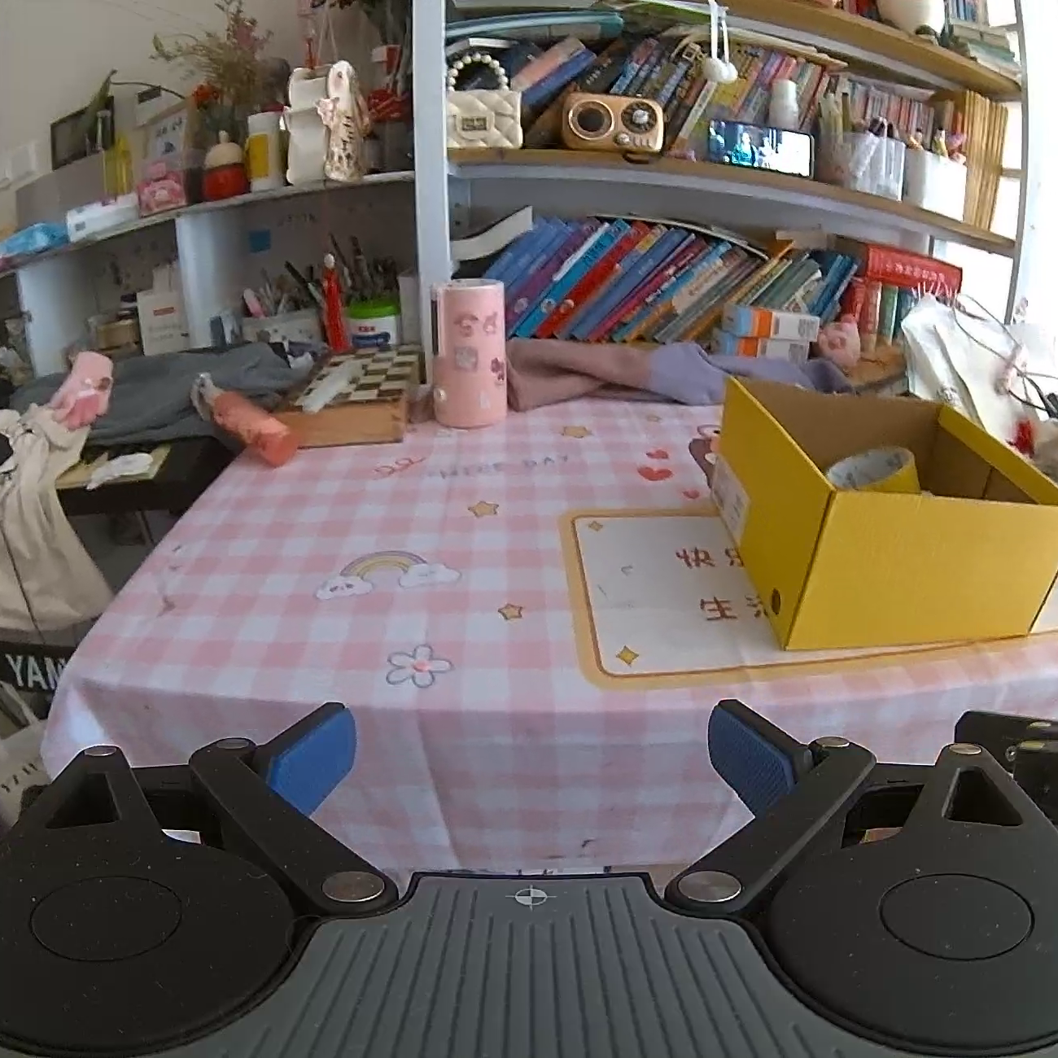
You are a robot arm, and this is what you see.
direction to move the pink cylinder cup to reach the orange-pink bottle, left or right: left
The displacement taking the chessboard box located at column 357, row 400 to the orange-pink bottle located at column 251, row 424, expressed in the camera's left/right, up/down and forward/back, is 105 mm to the left, 31 mm down and 46 mm back.
